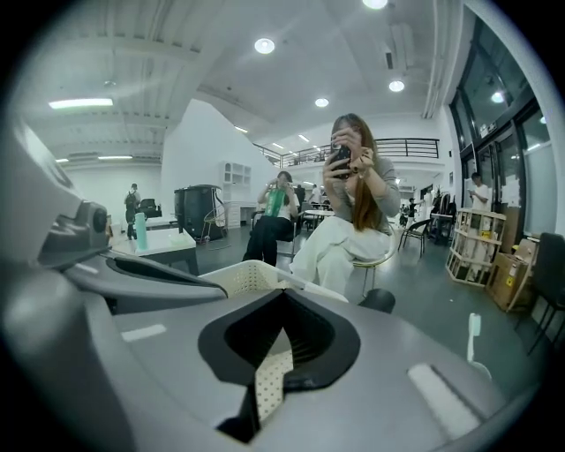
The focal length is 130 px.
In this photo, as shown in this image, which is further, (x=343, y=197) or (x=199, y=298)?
(x=343, y=197)

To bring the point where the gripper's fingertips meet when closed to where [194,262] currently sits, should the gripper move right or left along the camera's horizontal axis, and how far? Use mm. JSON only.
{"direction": "left", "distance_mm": 638}

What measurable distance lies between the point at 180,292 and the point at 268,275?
24.2 centimetres

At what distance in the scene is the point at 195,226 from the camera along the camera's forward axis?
7.064 feet

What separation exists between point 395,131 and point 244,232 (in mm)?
6357

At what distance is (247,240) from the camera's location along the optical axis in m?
2.521

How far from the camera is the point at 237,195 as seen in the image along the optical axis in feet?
12.154

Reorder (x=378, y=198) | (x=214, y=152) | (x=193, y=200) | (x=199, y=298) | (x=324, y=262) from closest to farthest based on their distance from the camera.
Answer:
(x=199, y=298) → (x=378, y=198) → (x=324, y=262) → (x=193, y=200) → (x=214, y=152)

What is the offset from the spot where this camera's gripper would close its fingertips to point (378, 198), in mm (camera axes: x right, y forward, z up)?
(370, 345, 153)

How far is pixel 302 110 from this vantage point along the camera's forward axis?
466.6 cm

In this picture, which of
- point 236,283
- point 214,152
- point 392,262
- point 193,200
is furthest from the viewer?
point 214,152

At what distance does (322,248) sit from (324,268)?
0.320ft

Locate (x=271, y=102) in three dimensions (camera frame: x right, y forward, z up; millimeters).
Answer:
(-571, 4479, 5132)

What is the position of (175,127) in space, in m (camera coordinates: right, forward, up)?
(-2.447, 2.067, 2.150)

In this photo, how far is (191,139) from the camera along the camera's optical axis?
2.512m

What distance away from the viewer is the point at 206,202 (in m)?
2.207

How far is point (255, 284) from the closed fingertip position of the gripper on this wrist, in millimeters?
245

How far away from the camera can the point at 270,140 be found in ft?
19.857

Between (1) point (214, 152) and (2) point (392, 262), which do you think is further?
(1) point (214, 152)

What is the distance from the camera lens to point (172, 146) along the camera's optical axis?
2.165 meters

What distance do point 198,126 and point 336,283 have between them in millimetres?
4240

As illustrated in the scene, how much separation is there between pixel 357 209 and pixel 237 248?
6.328ft

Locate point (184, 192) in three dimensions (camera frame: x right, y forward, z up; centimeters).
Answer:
(-192.8, 215.7, 59.1)

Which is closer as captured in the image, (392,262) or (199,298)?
(199,298)

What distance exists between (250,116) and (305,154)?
3284 millimetres

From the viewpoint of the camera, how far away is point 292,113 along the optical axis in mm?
4894

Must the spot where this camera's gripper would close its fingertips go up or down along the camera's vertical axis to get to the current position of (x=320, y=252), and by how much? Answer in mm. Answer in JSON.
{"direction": "down", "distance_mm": 80}
